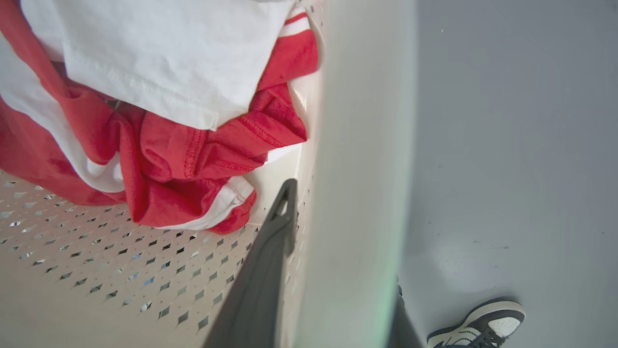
[request] Judging by depth only, is pixel <200, 121> nearer to the viewer than pixel <260, 169>?
a: No
b: Yes
[reply] b: Yes
[request] how far pixel <260, 169> from pixel <200, 121>
a: 138 millimetres
b: 63 millimetres
[reply] b: 63 millimetres
[request] Could you work out the distance between pixel <180, 94> and pixel <177, 218>?
a: 273 millimetres
b: 90 millimetres
c: 157 millimetres
[reply] b: 90 millimetres
[request] How far does pixel <177, 218> lie from the point of view of this shot?
a: 177 millimetres
b: 303 millimetres
[reply] a: 177 millimetres
[request] Checking: how far is pixel <226, 59> from my camera right now?
a: 392 millimetres
b: 237 millimetres
c: 144 millimetres
[reply] c: 144 millimetres
